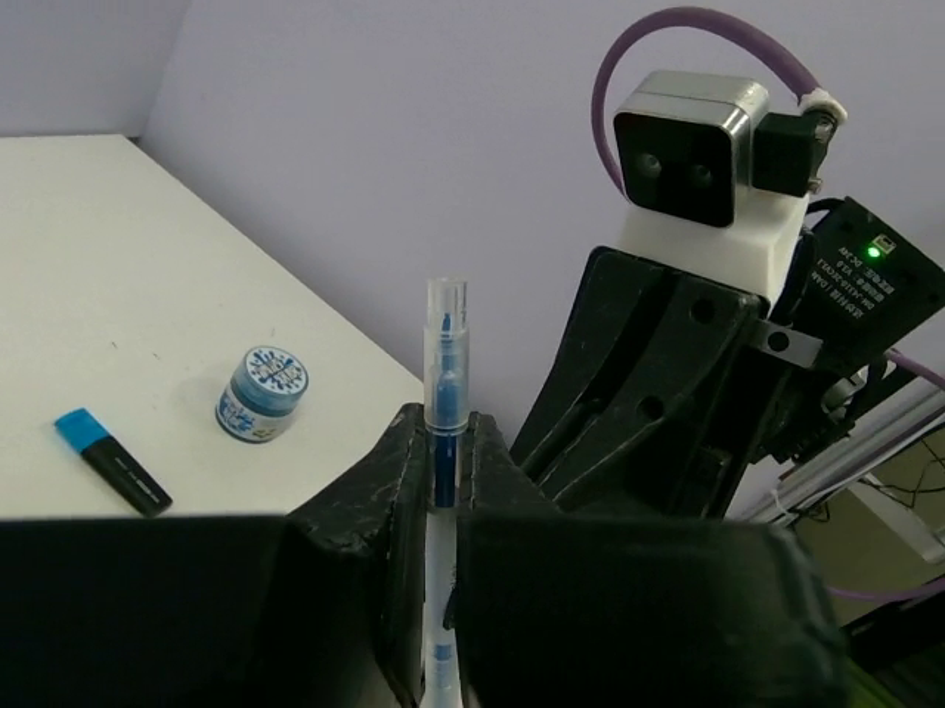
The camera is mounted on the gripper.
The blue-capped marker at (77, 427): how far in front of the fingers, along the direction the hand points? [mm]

156

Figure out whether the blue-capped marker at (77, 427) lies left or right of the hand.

left

